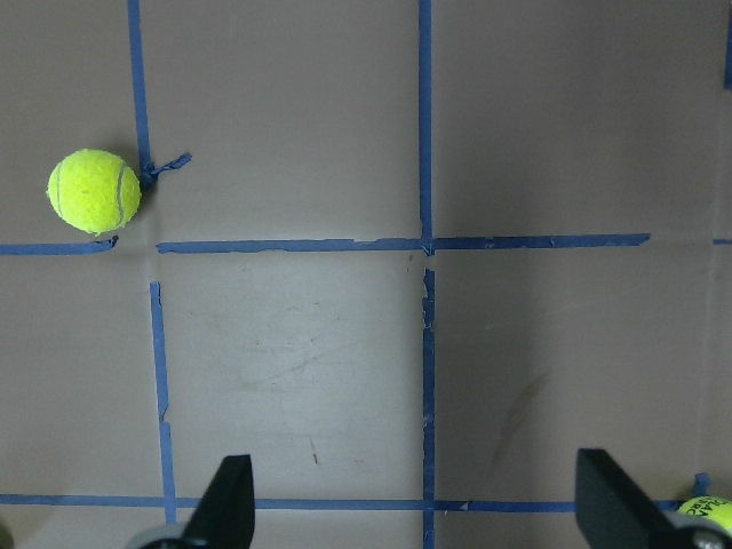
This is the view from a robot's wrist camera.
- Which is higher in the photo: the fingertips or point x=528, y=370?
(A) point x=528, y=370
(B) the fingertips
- A
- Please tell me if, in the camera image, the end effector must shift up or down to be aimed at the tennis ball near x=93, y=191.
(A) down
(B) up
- B
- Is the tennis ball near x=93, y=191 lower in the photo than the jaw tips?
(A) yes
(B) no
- B
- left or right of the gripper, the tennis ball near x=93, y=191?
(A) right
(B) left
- B
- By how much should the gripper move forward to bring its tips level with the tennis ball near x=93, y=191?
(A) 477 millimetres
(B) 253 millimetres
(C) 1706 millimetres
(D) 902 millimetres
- B
